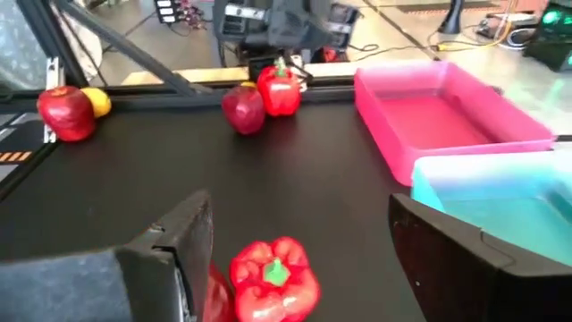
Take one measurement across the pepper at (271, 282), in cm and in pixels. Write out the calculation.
Physical span ~ 6.1 cm
Opposite edges: (235, 288), (314, 275)
Apparent span = sqrt((314 - 235)**2 + (288 - 275)**2) = 80 px
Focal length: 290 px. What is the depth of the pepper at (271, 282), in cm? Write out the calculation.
Depth = focal length * physical span / apparent span = 290 * 6.1 / 80 = 22.1 cm
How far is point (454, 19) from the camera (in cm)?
307.4
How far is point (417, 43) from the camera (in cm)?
299.0
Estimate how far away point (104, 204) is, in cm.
37.8
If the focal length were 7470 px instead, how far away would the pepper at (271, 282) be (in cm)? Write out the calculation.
Depth = focal length * physical span / apparent span = 7470 * 6.1 / 80 = 569.6 cm
